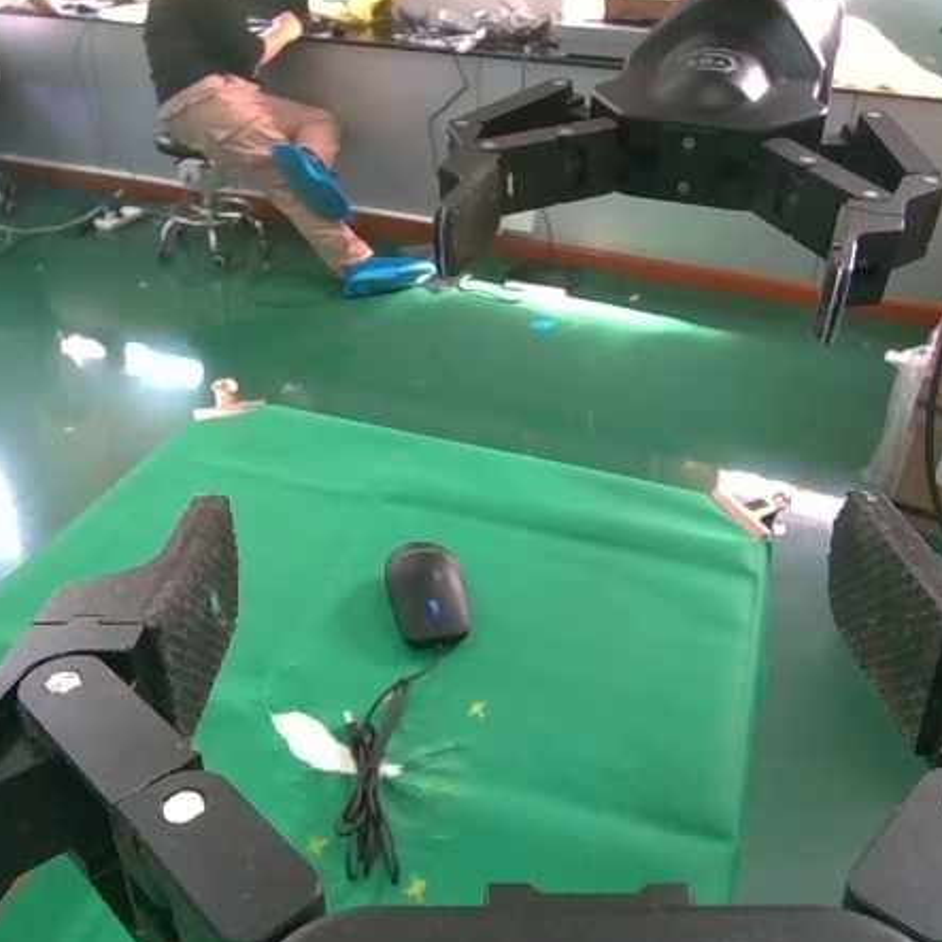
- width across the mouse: 6.3 centimetres
